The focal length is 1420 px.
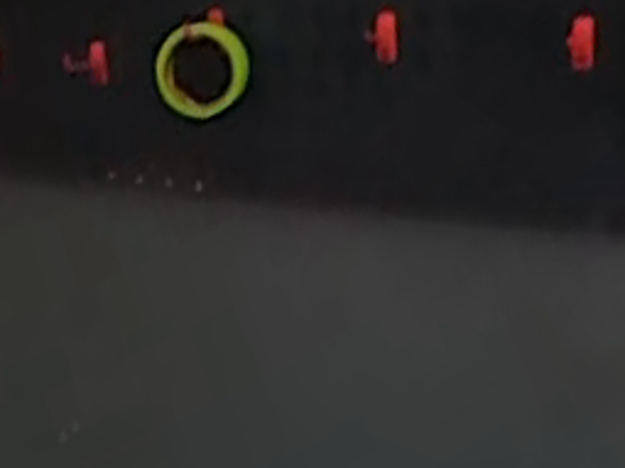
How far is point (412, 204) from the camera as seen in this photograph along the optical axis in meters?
1.395

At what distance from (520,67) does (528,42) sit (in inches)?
0.92

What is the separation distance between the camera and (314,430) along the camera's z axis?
1476mm

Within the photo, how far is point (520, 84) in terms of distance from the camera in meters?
1.388

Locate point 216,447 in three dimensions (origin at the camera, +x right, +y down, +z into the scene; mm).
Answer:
(-99, 222, 1474)

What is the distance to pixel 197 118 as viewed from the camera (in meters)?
1.578

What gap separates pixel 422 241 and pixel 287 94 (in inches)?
11.47

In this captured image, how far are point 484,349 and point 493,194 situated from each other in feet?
0.500

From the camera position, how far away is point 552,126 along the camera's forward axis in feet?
4.589

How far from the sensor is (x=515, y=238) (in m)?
1.402

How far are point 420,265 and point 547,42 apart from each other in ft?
0.775

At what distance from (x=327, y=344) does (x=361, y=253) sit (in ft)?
0.338

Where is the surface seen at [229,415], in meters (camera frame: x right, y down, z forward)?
(-0.084, 0.185, 1.449)

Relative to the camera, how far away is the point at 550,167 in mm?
1406

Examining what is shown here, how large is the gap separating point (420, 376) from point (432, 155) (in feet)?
0.733

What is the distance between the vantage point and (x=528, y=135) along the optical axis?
1.399 meters

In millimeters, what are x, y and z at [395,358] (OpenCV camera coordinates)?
(83, 126, 1445)

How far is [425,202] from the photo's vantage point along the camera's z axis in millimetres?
1398
